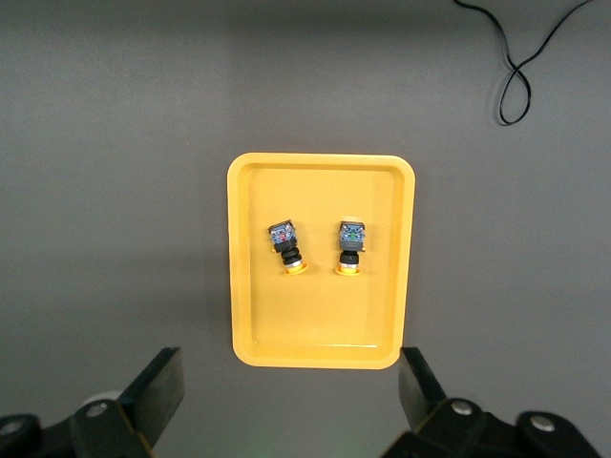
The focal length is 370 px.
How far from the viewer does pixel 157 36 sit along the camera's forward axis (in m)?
0.510

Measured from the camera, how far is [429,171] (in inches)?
21.18

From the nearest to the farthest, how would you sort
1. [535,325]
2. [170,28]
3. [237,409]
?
1. [170,28]
2. [535,325]
3. [237,409]

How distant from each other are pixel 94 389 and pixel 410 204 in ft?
2.021

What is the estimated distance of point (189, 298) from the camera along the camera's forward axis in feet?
1.951

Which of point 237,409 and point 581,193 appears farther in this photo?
point 237,409

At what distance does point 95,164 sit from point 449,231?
542 millimetres

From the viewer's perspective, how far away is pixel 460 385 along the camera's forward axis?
61.3cm

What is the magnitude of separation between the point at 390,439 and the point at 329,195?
0.441 meters

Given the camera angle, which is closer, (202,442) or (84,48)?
(84,48)

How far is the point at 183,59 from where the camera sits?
51.5 cm

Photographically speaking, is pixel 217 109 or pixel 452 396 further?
pixel 452 396

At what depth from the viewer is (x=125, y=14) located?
1.656 feet

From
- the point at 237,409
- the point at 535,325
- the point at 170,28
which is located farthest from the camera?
the point at 237,409

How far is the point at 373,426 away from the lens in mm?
636

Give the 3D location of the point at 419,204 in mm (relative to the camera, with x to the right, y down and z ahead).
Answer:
(166, -38, 549)

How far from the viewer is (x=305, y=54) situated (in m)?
0.509

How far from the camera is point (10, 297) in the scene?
0.603 metres

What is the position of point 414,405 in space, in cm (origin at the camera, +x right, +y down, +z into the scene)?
(3.6, 6.0, 12.5)

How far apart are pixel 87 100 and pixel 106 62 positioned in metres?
0.062

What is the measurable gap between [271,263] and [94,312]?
31.0 cm

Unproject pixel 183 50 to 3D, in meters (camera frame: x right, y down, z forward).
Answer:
(-0.174, -0.252, 0.512)

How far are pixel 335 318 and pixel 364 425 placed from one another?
20.8cm
